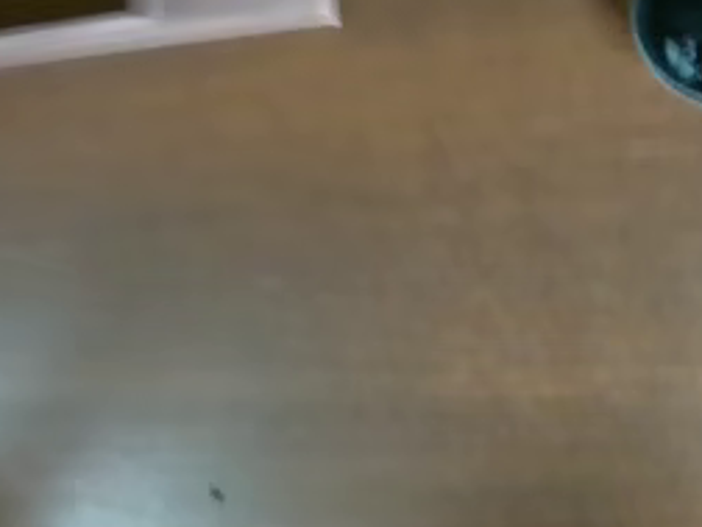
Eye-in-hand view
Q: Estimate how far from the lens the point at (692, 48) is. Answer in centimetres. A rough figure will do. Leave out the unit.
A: 23
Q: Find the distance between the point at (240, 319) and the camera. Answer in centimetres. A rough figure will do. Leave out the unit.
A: 33
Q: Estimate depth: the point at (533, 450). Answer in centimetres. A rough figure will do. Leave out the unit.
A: 30
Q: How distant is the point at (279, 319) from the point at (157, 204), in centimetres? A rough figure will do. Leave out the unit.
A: 6
